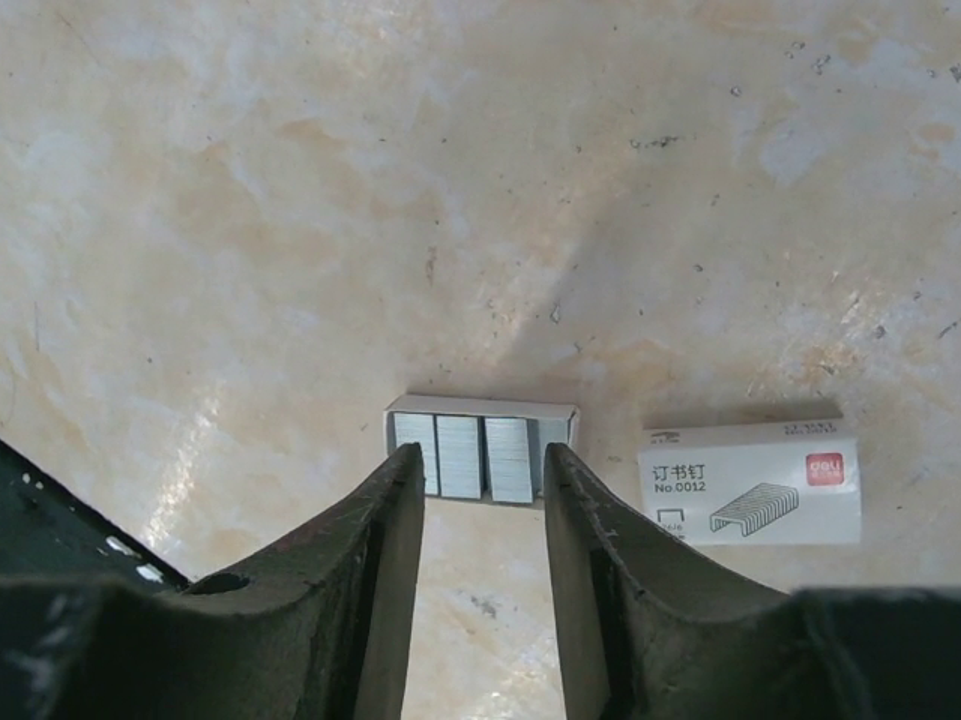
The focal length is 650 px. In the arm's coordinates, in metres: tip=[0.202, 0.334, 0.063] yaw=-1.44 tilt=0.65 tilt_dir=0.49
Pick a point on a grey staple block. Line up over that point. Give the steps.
Grey staple block: pixel (458, 428)
Going straight down, the gripper lands at: (528, 392)
Offset right in the image ≈ -0.018 m
Offset up in the image ≈ -0.009 m
Image right, in the arm's axes = (cos(yaw), sin(yaw)) = (cos(-1.44), sin(-1.44)) = (0.130, -0.991)
Image up, in the arm's axes = (-sin(yaw), cos(yaw)) = (0.991, 0.130)
Move = offset right × image right + offset up × image up = -0.018 × (0.130, -0.991) + (-0.009) × (0.991, 0.130) = (-0.011, 0.017) m
Goal = tip + move = (0.202, 0.334) + (-0.011, 0.017) = (0.191, 0.351) m
Length of the move = √((-0.011)² + 0.017²) = 0.02025 m
Lined up already (within 0.02 m)? 0.02025 ≥ 0.02, so no
